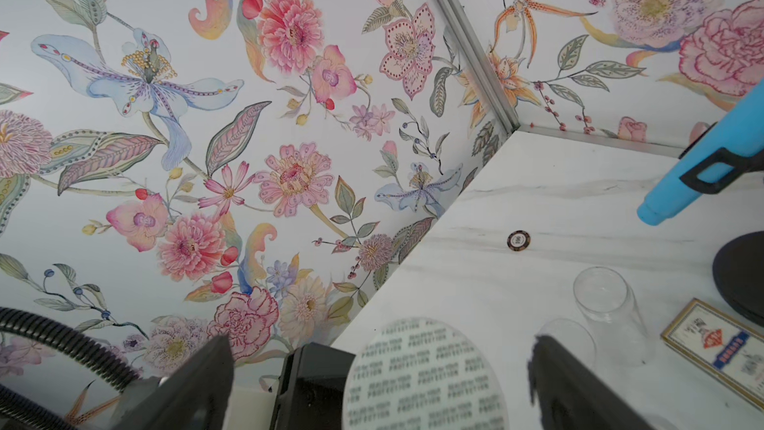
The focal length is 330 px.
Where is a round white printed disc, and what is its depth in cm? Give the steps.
Pixel: (426, 399)
Opposite edges: (343, 397), (503, 397)
Size in pixels = 503 - 343 = 160 px
Actual size ~ 5.4 cm
Depth = focal length * actual size / size in pixels = 330 * 5.4 / 160 = 11.1 cm
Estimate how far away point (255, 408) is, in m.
0.184
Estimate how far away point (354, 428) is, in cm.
10.4
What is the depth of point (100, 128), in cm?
51.7
